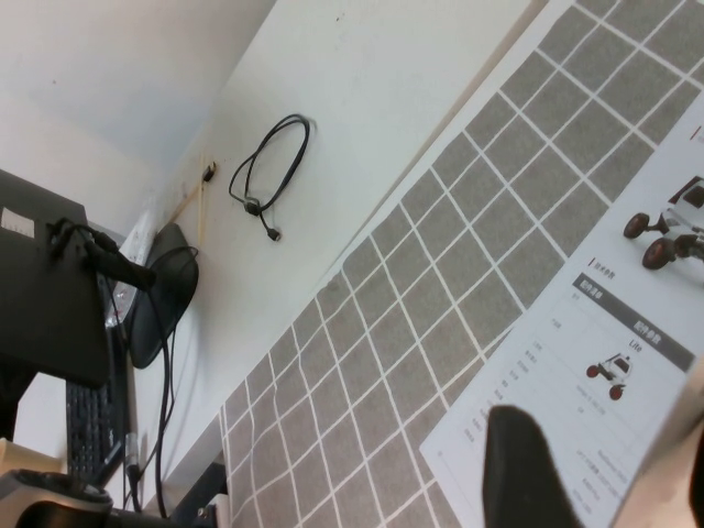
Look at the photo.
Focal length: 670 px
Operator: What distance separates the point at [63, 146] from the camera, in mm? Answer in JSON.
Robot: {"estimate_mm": 1284}
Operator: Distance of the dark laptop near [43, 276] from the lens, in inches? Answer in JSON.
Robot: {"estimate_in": 32.4}
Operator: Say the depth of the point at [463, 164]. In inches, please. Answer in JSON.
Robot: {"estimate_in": 21.0}
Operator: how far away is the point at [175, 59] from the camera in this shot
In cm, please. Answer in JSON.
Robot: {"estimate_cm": 119.9}
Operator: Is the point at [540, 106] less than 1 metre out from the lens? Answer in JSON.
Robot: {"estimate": true}
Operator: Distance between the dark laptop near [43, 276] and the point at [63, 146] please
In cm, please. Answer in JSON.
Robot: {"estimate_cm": 55.1}
